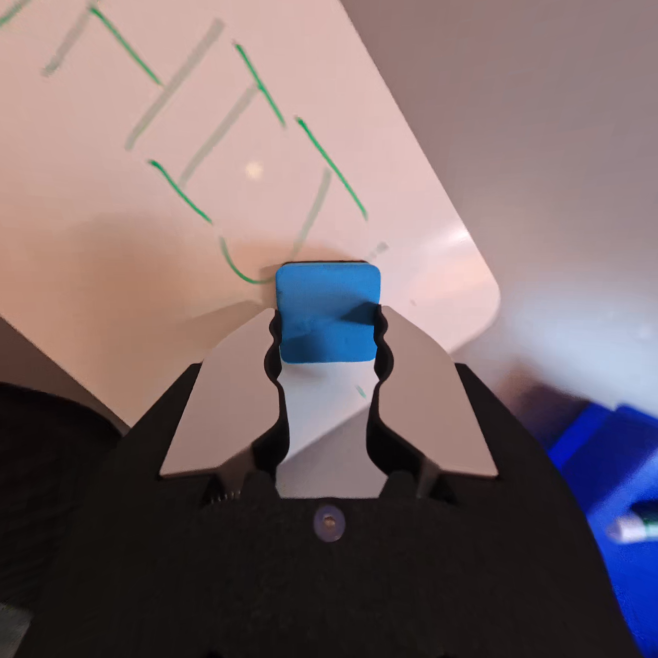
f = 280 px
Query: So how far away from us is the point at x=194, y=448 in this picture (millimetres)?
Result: 66 mm
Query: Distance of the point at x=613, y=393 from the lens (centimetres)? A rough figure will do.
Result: 18 cm
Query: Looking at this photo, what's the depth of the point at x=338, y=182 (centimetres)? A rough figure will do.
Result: 14 cm
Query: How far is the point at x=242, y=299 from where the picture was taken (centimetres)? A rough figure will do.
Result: 16 cm
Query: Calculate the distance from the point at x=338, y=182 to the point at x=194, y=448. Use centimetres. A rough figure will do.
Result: 13 cm
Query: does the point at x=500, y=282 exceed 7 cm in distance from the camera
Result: Yes
